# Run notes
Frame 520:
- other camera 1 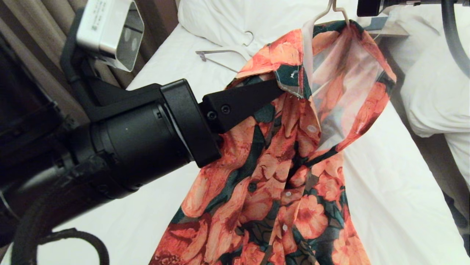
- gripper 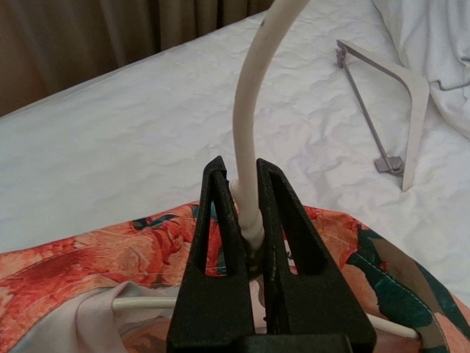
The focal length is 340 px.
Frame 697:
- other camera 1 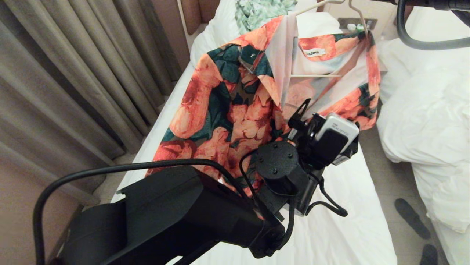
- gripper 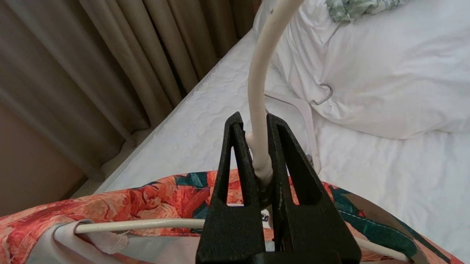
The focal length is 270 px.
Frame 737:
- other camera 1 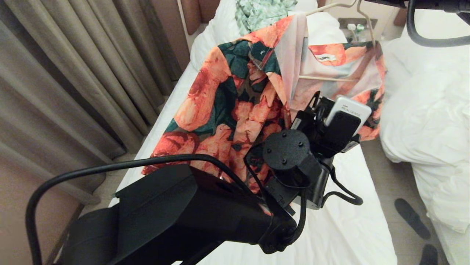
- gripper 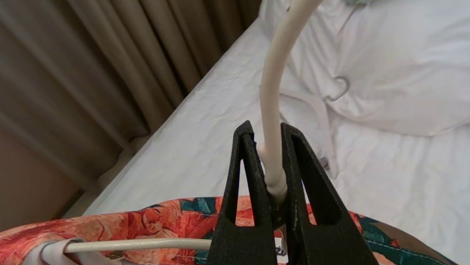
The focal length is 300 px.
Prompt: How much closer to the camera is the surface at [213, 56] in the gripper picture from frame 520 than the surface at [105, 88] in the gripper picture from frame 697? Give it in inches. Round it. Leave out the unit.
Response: 28

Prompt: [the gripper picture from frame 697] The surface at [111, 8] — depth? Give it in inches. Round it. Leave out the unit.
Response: 52

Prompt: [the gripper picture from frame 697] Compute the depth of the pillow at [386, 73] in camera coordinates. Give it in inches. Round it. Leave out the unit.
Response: 32

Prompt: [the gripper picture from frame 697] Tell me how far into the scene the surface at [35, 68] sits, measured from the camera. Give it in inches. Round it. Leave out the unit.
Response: 51

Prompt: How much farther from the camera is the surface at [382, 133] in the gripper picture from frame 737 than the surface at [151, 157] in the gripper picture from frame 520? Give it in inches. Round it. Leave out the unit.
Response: 9

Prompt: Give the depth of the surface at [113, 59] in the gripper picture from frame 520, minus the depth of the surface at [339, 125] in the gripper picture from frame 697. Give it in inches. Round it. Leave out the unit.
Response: 22

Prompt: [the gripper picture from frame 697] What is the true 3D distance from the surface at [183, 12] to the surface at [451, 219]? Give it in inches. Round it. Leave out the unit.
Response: 64

